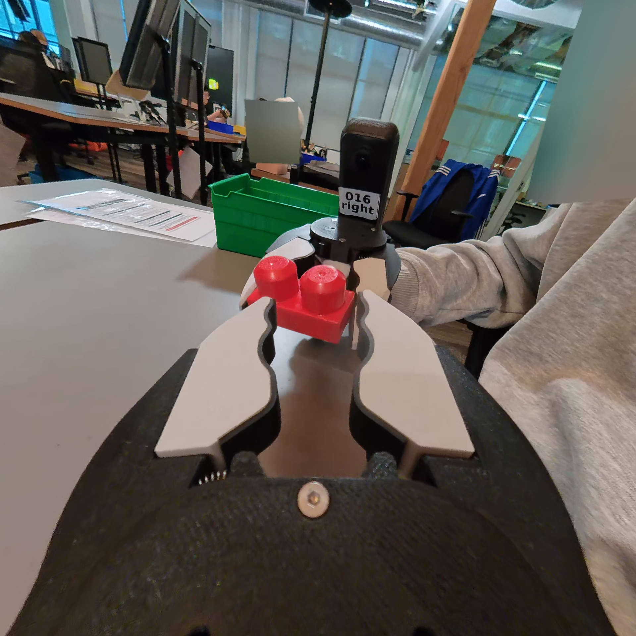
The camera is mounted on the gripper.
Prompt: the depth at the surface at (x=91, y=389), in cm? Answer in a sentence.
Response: That's 21 centimeters.

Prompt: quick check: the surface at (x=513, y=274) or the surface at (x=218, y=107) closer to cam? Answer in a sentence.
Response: The surface at (x=513, y=274) is closer to the camera.

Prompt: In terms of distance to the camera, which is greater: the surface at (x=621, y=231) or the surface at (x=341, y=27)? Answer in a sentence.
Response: That's the surface at (x=341, y=27).

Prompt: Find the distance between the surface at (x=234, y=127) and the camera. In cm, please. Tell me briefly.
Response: Roughly 428 centimeters from the viewpoint.

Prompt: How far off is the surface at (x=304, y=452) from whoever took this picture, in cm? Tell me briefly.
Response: About 20 centimeters.

